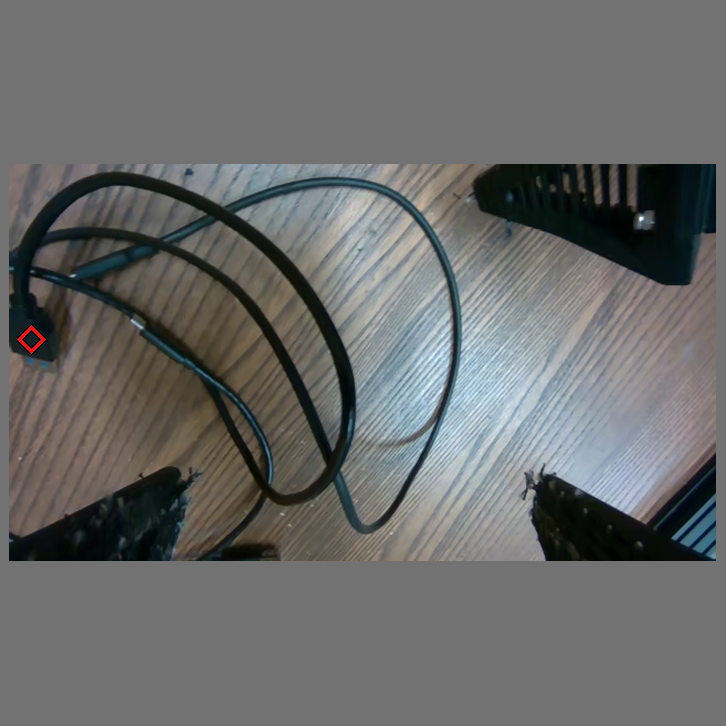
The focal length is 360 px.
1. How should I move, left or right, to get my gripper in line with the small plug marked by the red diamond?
Confirmed: left.
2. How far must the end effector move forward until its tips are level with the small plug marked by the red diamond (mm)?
Looks like 81 mm.
